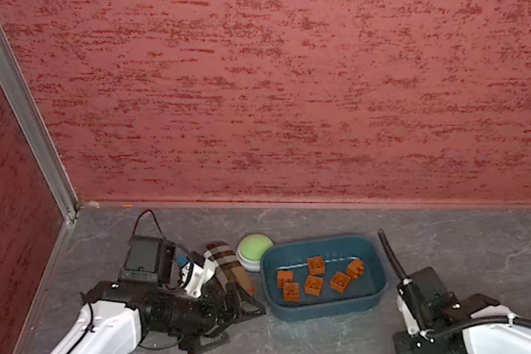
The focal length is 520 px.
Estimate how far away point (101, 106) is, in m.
1.077
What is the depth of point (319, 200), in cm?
128.0
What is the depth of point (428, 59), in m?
0.994
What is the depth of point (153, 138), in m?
1.137
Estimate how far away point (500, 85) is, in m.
1.038
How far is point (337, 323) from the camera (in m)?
1.039
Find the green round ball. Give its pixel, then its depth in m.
(249, 251), 1.125 m
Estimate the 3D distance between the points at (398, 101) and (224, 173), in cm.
41.8
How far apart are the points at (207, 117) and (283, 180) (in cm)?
23.8
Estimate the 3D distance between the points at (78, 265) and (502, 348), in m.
0.891
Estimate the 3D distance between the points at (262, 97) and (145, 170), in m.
0.343
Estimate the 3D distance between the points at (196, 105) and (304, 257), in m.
0.384
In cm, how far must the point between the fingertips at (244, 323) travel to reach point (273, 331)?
18.2
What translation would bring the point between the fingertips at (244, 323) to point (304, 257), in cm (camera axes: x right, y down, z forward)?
10.2, -10.7, 26.2
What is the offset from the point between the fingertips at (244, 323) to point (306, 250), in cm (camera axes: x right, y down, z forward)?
10.5, -12.3, 27.1
